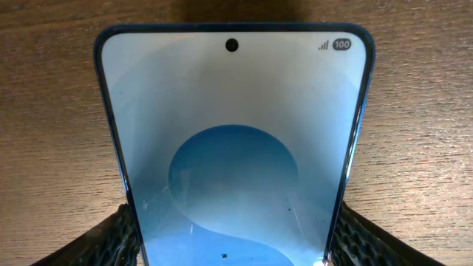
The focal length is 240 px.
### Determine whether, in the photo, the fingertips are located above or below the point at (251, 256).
above

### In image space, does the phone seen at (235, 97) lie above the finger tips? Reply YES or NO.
YES

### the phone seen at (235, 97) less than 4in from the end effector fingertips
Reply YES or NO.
YES

